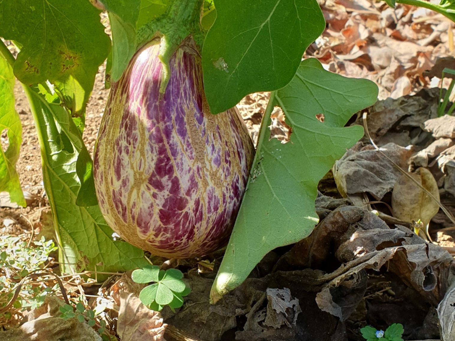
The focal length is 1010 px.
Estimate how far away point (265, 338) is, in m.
0.70
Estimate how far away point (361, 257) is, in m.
0.72
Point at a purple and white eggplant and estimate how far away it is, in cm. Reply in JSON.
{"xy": [170, 156], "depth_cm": 65.8}
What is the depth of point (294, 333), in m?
0.71
